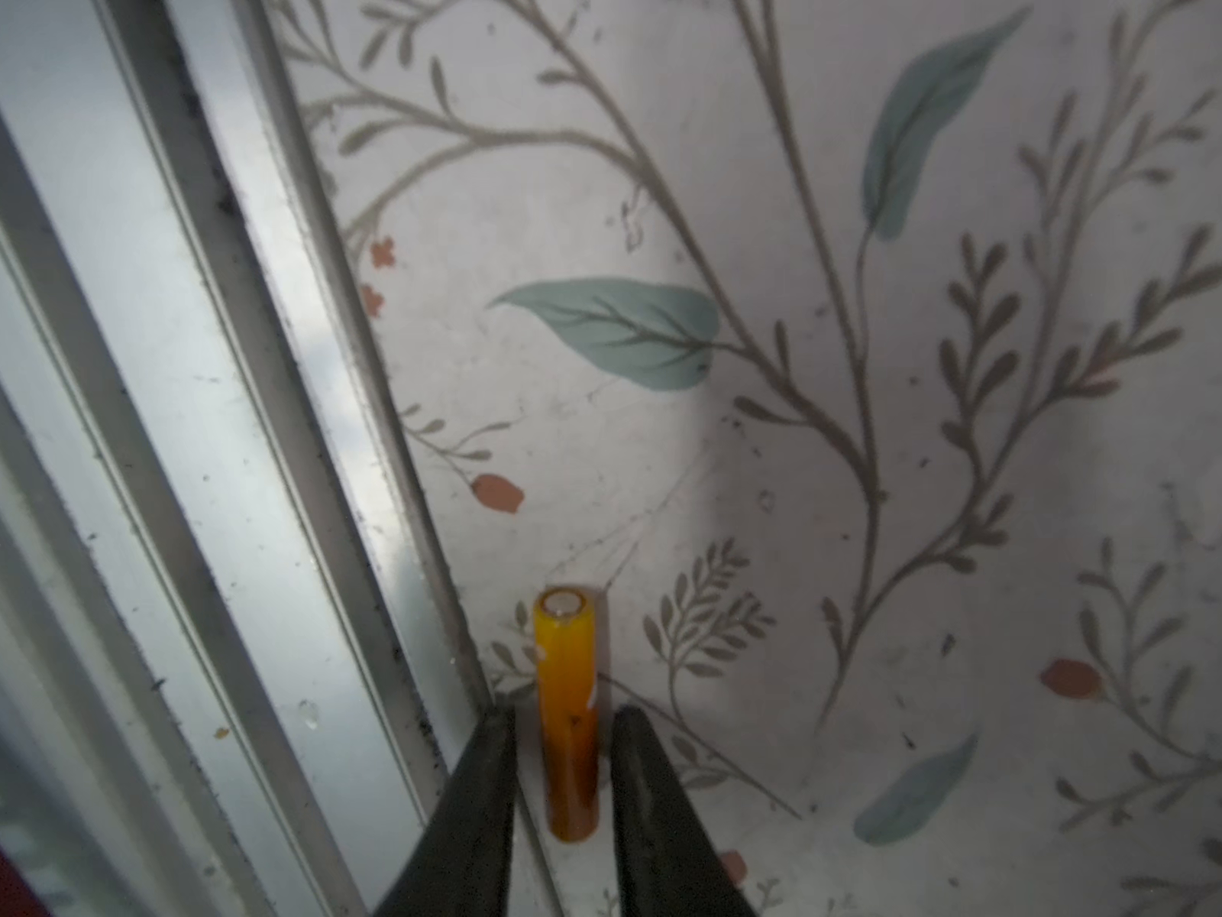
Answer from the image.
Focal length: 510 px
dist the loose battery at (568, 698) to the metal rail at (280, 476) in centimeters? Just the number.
6.0
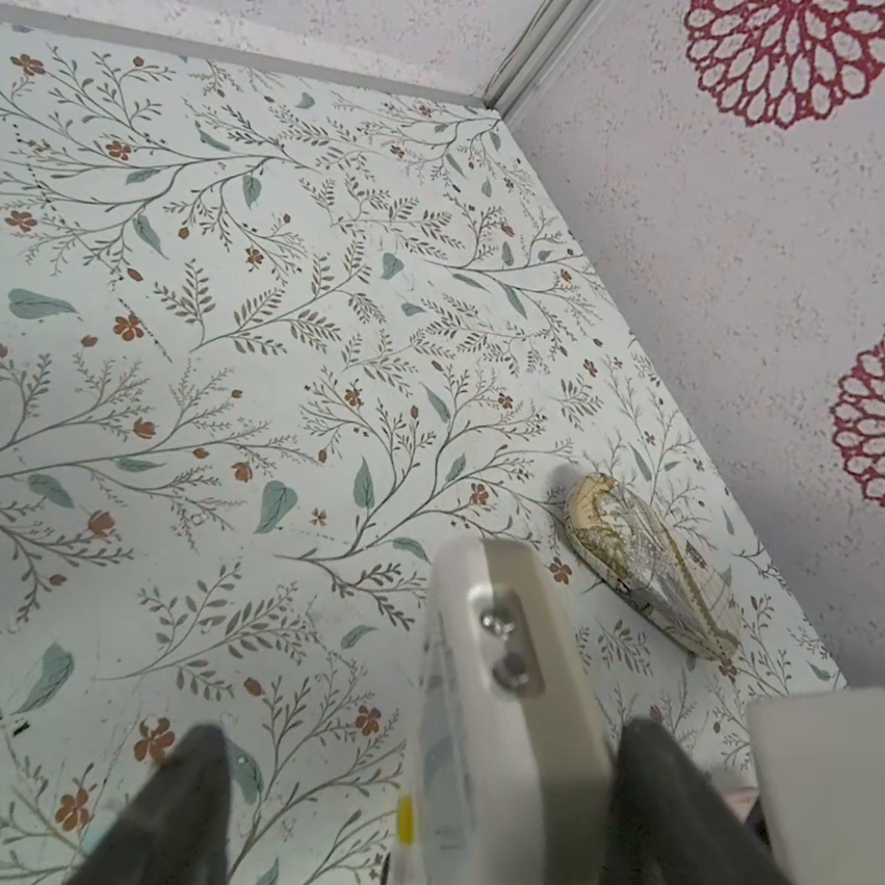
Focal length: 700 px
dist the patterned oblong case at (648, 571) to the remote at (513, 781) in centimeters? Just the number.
43.9
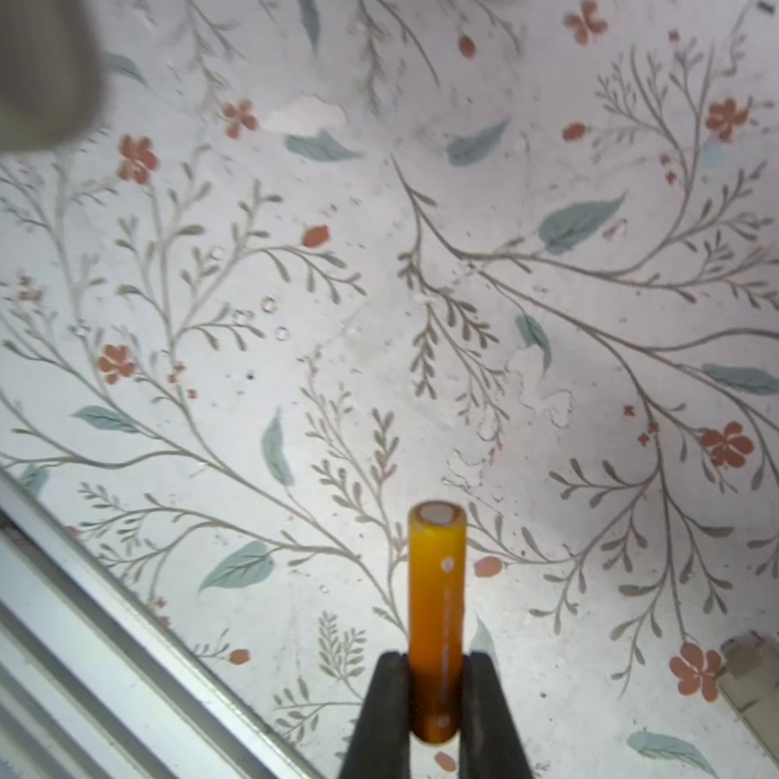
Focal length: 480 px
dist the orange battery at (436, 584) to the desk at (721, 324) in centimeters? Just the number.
14.0
